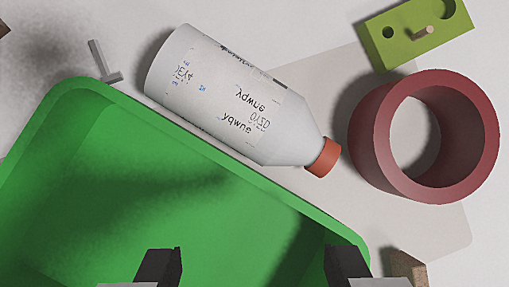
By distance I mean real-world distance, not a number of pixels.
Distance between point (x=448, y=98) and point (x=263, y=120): 16 cm
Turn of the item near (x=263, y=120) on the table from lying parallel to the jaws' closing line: 32 deg
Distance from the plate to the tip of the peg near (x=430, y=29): 2 cm
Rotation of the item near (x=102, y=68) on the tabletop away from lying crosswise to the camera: 69 deg
